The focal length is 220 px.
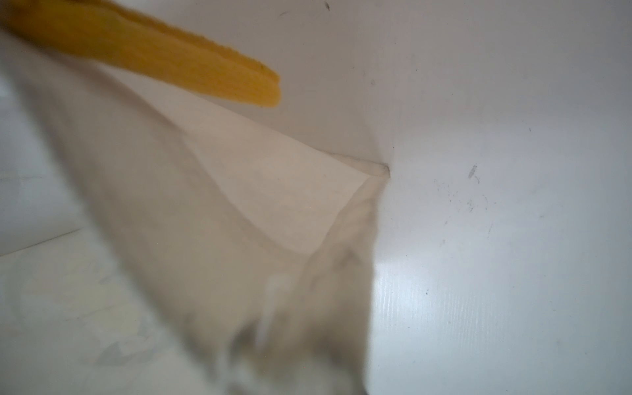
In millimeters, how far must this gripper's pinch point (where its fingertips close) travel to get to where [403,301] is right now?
193

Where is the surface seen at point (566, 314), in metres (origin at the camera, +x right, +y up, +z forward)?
(0.251, -0.112, 0.222)

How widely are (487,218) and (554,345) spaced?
139 mm

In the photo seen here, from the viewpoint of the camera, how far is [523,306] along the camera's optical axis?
9.02 inches

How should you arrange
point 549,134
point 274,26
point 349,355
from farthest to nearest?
point 274,26 > point 549,134 > point 349,355

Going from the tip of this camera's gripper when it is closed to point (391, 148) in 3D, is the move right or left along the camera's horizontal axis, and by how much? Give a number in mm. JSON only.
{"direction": "right", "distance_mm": 80}

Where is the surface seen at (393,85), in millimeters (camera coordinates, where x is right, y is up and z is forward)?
(82, 110, 238)

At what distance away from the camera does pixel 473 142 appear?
0.23m

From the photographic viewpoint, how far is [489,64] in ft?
0.73

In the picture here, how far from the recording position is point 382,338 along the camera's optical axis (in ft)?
0.84

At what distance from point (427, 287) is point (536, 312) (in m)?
0.11

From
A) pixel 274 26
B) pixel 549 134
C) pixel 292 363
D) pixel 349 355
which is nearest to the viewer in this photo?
pixel 349 355

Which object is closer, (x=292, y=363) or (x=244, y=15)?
(x=292, y=363)

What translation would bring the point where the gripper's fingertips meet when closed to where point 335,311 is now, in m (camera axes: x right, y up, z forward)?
(0.019, -0.072, 0.155)

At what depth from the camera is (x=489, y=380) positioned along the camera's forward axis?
24.0 centimetres

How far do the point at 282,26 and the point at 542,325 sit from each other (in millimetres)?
412

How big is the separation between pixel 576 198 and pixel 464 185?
0.10 m

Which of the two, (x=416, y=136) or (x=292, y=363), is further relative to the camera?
(x=416, y=136)

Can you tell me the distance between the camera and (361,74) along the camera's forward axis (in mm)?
243

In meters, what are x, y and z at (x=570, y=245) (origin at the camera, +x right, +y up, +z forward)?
(0.249, -0.046, 0.218)

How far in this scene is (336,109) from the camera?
0.819 ft

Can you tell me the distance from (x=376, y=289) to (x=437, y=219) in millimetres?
100

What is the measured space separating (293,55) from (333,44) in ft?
0.15

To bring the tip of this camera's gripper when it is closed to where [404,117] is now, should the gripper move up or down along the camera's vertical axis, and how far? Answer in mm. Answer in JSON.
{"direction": "up", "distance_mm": 129}

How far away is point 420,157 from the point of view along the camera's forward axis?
237 millimetres

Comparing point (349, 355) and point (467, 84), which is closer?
point (349, 355)

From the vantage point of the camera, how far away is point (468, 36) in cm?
22.3
